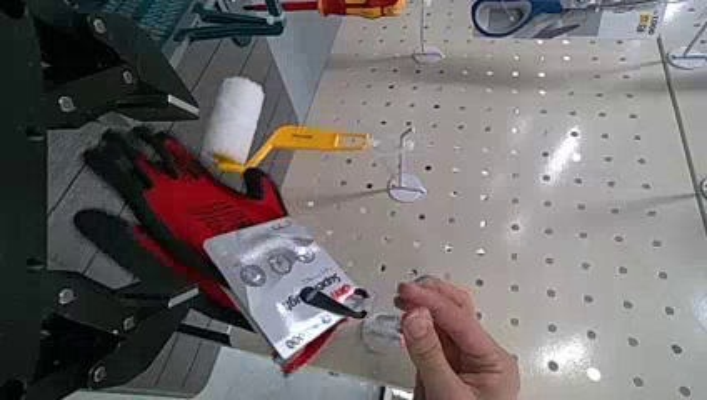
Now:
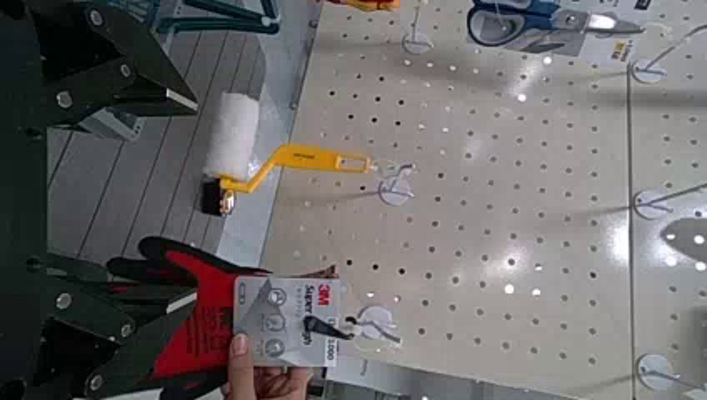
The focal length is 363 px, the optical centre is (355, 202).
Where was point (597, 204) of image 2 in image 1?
[652, 192]
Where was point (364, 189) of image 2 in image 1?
[371, 187]
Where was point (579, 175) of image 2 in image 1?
[622, 163]
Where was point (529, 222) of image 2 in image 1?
[566, 216]
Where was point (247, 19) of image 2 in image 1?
[255, 23]
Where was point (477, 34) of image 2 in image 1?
[484, 26]
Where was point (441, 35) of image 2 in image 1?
[451, 47]
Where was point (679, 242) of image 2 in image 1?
out of view
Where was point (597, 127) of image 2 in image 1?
[636, 114]
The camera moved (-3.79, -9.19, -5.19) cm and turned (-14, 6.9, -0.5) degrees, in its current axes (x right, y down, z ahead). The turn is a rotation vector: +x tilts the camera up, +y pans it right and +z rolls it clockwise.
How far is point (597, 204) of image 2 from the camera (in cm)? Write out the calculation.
In image 1: (652, 192)
Lens distortion: small
Without the rotation = (652, 192) rotated by (14, -6.9, 0.5) degrees = (594, 108)
Disparity in y = 108 - 204 = -96 px
Pixels from centre = 108 - 202 = -94 px
Depth = (focal length * move down - pixels from centre * move ahead) / disparity = (363 * (-9.19) - (-94) * (-5.19)) / (-96) = (-3335.97 - 487.86) / (-96) = -3823.83 / (-96) = 39.8 cm
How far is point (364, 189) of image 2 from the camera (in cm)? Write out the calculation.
In image 1: (371, 187)
Lens distortion: small
Without the rotation = (371, 187) rotated by (14, -6.9, 0.5) degrees = (327, 95)
Disparity in y = 95 - 189 = -94 px
Pixels from centre = 95 - 202 = -107 px
Depth = (focal length * move down - pixels from centre * move ahead) / disparity = (363 * (-9.19) - (-107) * (-5.19)) / (-94) = (-3335.97 - 555.33) / (-94) = -3891.3 / (-94) = 41.4 cm
